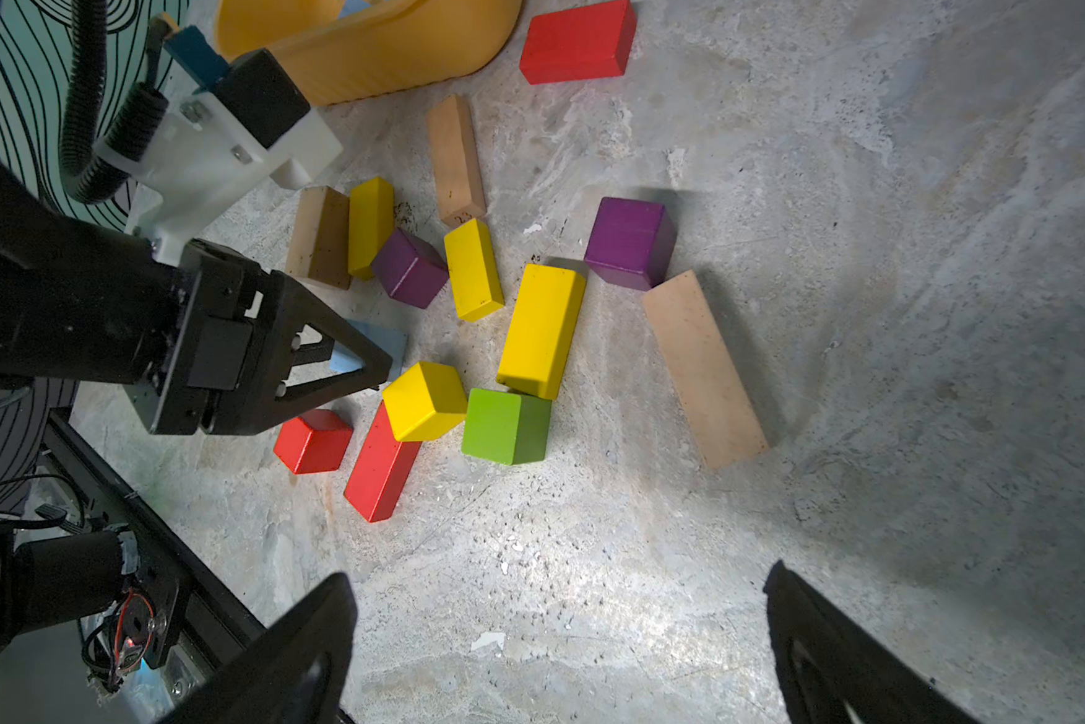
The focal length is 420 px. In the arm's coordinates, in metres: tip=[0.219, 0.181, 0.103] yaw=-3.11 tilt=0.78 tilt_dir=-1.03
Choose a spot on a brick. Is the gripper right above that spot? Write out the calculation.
Brick: at (723, 422)
Where the gripper would land: (652, 524)
Offset right in the picture ≈ 0.033 m
Offset up in the picture ≈ 0.041 m
Picture right, in the arm's axes = (cos(yaw), sin(yaw)) = (cos(-3.11), sin(-3.11)) = (-1.000, -0.032)
Picture up, in the arm's axes = (-sin(yaw), cos(yaw)) = (0.032, -1.000)
Move = offset right · picture right + offset up · picture up = 0.033 · (-1.000, -0.032) + 0.041 · (0.032, -1.000) = (-0.032, -0.042) m
Goal = tip + move = (0.219, 0.181) + (-0.032, -0.042) = (0.187, 0.139) m
Length of the move = √((-0.032)² + (-0.042)²) = 0.053 m
Lined up (within 0.02 m)? 0.053 ≥ 0.02, so no
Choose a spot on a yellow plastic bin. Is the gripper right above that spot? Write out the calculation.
Yellow plastic bin: at (423, 38)
Where the gripper would land: (652, 524)
Offset right in the picture ≈ -0.112 m
Offset up in the picture ≈ 0.247 m
Picture right, in the arm's axes = (cos(yaw), sin(yaw)) = (cos(-3.11), sin(-3.11)) = (-1.000, -0.032)
Picture up, in the arm's axes = (-sin(yaw), cos(yaw)) = (0.032, -1.000)
Move = offset right · picture right + offset up · picture up = -0.112 · (-1.000, -0.032) + 0.247 · (0.032, -1.000) = (0.120, -0.243) m
Goal = tip + move = (0.219, 0.181) + (0.120, -0.243) = (0.339, -0.062) m
Length of the move = √(0.120² + (-0.243)²) = 0.271 m
Lined up (within 0.02 m)? 0.271 ≥ 0.02, so no
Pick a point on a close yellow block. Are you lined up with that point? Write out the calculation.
Close yellow block: at (534, 358)
Where the gripper would land: (652, 524)
Offset right in the picture ≈ -0.052 m
Offset up in the picture ≈ 0.072 m
Picture right, in the arm's axes = (cos(yaw), sin(yaw)) = (cos(-3.11), sin(-3.11)) = (-1.000, -0.032)
Picture up, in the arm's axes = (-sin(yaw), cos(yaw)) = (0.032, -1.000)
Move = offset right · picture right + offset up · picture up = -0.052 · (-1.000, -0.032) + 0.072 · (0.032, -1.000) = (0.054, -0.070) m
Goal = tip + move = (0.219, 0.181) + (0.054, -0.070) = (0.273, 0.111) m
Length of the move = √(0.054² + (-0.070)²) = 0.088 m
Lined up (within 0.02 m)? 0.088 ≥ 0.02, so no
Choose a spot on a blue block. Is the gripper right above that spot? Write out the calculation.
Blue block: at (389, 340)
Where the gripper would land: (652, 524)
Offset right in the picture ≈ -0.162 m
Offset up in the picture ≈ 0.093 m
Picture right, in the arm's axes = (cos(yaw), sin(yaw)) = (cos(-3.11), sin(-3.11)) = (-1.000, -0.032)
Picture up, in the arm's axes = (-sin(yaw), cos(yaw)) = (0.032, -1.000)
Move = offset right · picture right + offset up · picture up = -0.162 · (-1.000, -0.032) + 0.093 · (0.032, -1.000) = (0.165, -0.088) m
Goal = tip + move = (0.219, 0.181) + (0.165, -0.088) = (0.384, 0.093) m
Length of the move = √(0.165² + (-0.088)²) = 0.187 m
Lined up (within 0.02 m)? 0.187 ≥ 0.02, so no
